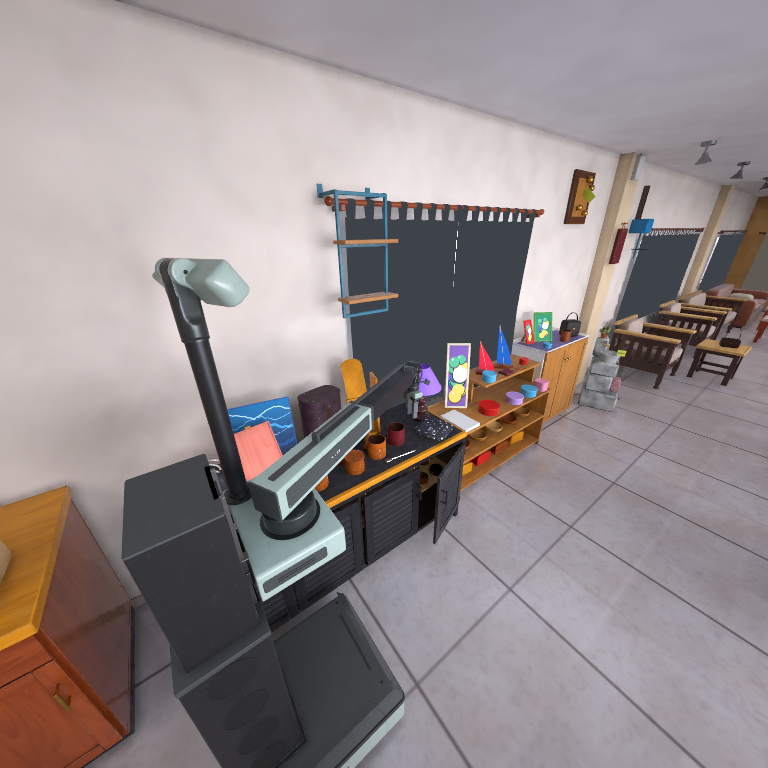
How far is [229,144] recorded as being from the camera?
4.166 feet

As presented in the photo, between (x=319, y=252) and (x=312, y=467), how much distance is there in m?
1.219

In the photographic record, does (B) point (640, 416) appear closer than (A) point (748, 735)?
No

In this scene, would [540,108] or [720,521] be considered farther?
[720,521]

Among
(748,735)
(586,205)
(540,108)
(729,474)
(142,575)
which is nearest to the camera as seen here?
(142,575)

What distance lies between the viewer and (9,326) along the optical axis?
3.556 feet

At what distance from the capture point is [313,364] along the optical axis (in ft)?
6.012

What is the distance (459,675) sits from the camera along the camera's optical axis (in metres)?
1.402

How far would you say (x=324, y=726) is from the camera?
42.18 inches

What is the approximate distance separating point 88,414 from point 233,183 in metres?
1.139

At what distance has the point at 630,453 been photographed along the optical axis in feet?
9.155

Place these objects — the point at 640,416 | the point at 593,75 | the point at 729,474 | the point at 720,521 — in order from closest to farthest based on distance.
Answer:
the point at 593,75 → the point at 720,521 → the point at 729,474 → the point at 640,416

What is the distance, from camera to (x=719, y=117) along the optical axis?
82.75 inches

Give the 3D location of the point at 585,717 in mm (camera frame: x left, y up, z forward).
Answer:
(-822, -1361, 1273)

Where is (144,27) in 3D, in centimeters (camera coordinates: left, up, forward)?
(79.8, 118.7, 103.9)

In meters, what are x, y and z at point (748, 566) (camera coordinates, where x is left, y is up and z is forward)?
(-2.142, -1.073, 1.833)

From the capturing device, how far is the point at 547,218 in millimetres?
2697

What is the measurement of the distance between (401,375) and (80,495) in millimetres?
1506

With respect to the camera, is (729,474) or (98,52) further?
(729,474)

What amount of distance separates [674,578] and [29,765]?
2.897 metres

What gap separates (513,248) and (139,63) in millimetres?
2310

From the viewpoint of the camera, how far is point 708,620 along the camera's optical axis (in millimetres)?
1582

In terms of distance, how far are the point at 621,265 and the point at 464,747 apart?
480.3cm
